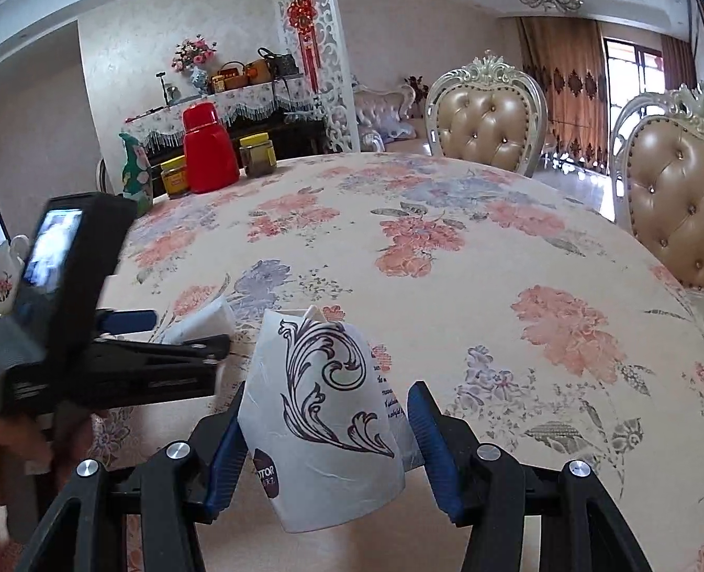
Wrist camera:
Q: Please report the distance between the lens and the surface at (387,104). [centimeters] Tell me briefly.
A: Along the camera's viewing axis, the surface at (387,104) is 303.2cm out.
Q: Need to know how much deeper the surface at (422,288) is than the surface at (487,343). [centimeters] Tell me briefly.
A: How much farther the surface at (422,288) is than the surface at (487,343) from the camera: 6.6cm.
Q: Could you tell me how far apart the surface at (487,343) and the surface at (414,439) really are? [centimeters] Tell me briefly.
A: The distance separating the surface at (487,343) and the surface at (414,439) is roughly 14.8cm.
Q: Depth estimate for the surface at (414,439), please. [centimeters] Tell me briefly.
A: Looking through the camera, the surface at (414,439) is about 8.8cm away.
